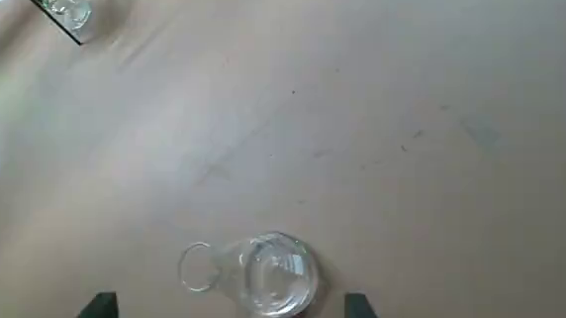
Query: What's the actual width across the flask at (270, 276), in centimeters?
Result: 8.0 cm
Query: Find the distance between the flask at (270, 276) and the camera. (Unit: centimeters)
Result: 40.0 cm
